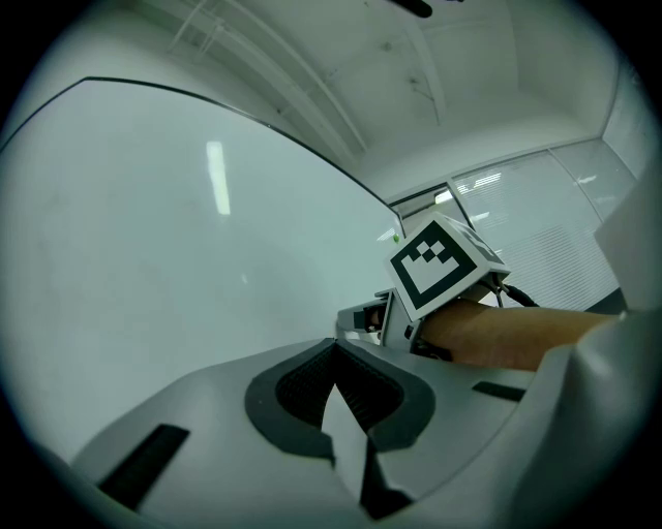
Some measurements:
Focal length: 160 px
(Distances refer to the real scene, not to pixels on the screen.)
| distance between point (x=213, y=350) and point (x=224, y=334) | 20 mm |
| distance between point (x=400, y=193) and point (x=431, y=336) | 1615 mm |
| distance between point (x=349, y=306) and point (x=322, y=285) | 62 mm |
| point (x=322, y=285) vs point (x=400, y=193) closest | Point (x=322, y=285) |
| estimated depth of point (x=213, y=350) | 119 mm |
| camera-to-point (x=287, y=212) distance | 242 mm |
